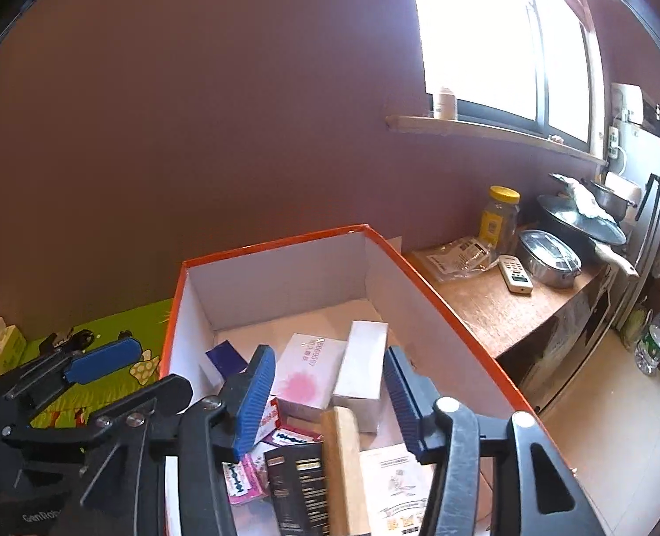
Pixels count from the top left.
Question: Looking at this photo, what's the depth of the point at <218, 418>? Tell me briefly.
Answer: Somewhere near 66 millimetres.

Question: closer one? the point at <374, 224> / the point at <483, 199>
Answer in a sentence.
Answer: The point at <374, 224> is nearer the lens.

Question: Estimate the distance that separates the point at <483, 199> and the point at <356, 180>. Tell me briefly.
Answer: Around 362 millimetres.

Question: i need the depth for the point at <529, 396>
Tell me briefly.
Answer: About 749 millimetres from the camera.

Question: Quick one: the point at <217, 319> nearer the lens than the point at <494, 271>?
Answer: yep

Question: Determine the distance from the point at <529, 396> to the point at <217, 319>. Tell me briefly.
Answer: roughly 1099 millimetres

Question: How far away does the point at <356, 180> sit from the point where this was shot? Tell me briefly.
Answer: 454 millimetres, roughly.

